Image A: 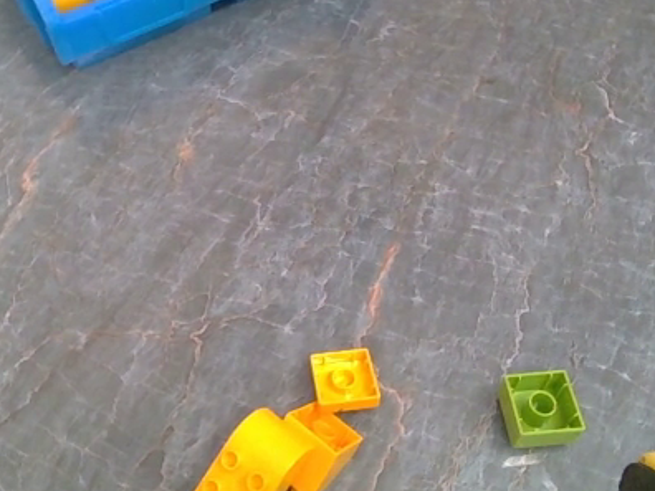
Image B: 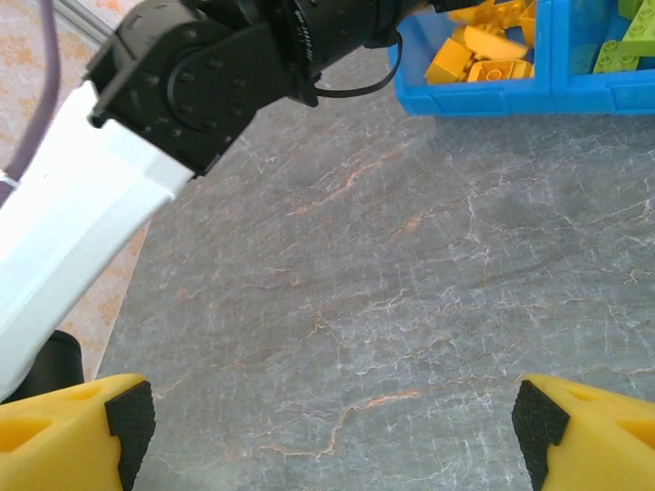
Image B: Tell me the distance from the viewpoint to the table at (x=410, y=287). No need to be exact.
396 mm.

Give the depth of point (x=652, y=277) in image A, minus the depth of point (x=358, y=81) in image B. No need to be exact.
-164 mm.

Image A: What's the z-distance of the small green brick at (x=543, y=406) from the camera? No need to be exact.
335 mm.

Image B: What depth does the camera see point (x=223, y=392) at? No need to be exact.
485 mm.

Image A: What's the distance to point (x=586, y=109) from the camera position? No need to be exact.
485 mm.

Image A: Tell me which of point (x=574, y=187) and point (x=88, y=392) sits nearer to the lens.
Point (x=88, y=392).

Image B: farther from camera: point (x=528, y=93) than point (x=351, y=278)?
No.

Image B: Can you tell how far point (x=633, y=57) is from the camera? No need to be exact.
335 mm.

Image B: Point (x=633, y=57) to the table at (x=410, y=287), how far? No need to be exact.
276 mm.

